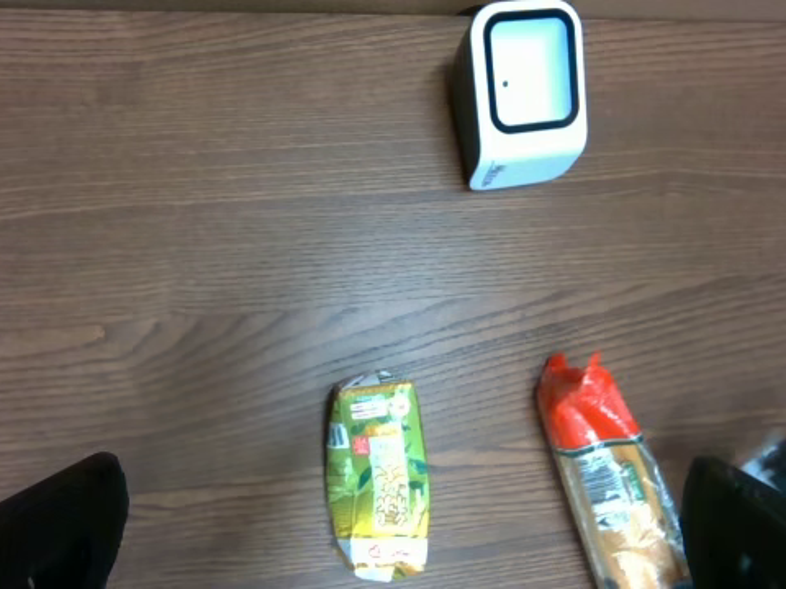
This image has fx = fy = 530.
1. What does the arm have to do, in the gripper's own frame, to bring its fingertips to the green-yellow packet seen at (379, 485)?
Left 13 mm, down 209 mm, forward 204 mm.
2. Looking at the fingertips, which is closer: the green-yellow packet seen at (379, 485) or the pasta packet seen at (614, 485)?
The green-yellow packet.
